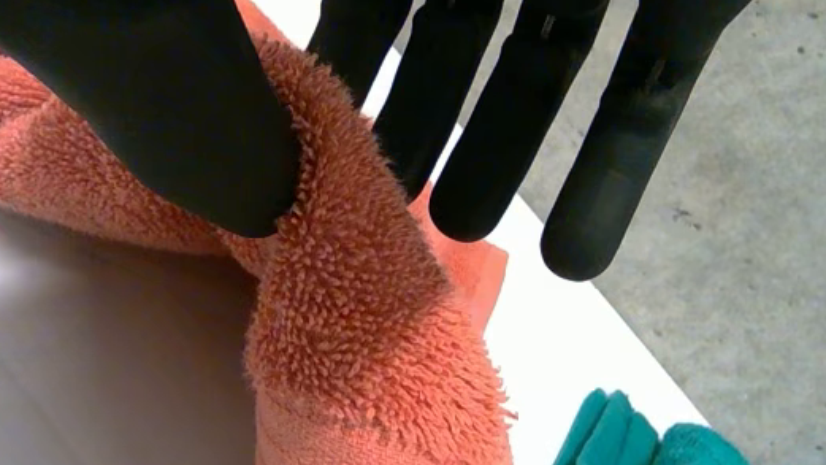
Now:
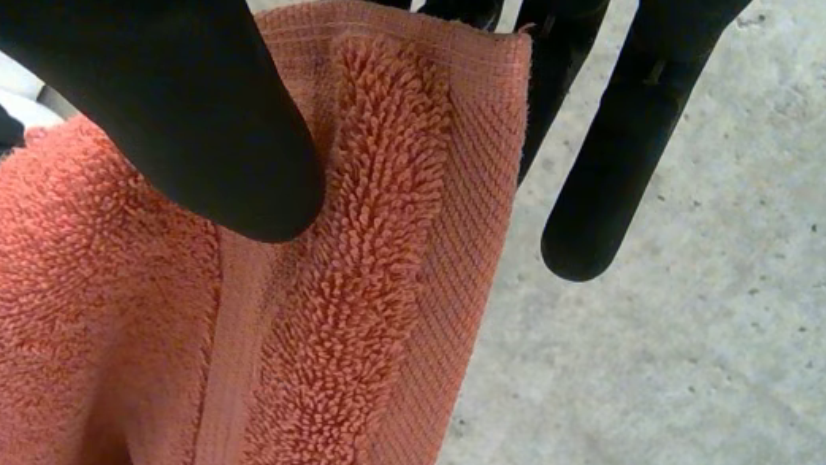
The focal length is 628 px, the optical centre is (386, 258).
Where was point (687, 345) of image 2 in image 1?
out of view
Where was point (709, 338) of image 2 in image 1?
out of view
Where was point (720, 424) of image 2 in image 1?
[822, 92]
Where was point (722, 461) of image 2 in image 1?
[810, 133]
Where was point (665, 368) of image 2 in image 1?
[776, 24]
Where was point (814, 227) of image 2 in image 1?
out of view
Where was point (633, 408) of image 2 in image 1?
[725, 69]
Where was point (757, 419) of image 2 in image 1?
out of view
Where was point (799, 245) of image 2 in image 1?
out of view
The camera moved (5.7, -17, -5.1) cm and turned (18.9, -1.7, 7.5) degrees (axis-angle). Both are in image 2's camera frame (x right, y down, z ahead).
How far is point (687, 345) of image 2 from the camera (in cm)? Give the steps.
In image 1: out of view, so can't triangulate
Depth by eye ≈ 59.8 cm
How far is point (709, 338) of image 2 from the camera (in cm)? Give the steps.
In image 1: out of view, so can't triangulate
Depth by eye ≈ 59.0 cm
